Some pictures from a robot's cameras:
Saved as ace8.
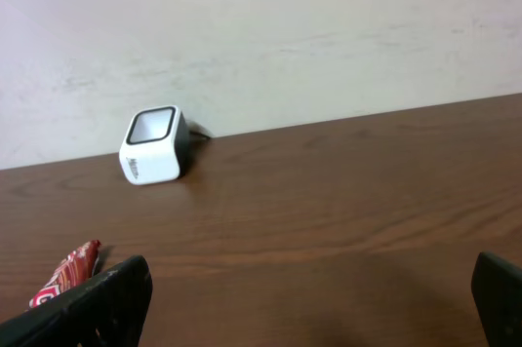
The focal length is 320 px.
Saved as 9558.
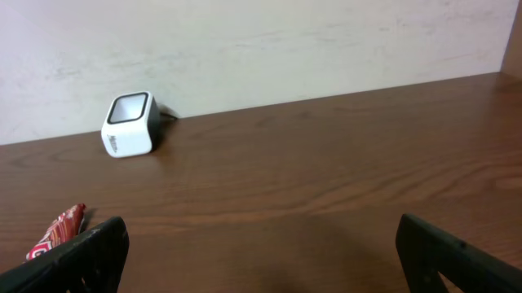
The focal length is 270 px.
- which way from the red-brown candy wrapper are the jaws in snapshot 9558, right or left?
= right
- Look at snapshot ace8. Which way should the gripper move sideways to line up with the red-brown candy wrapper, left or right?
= left
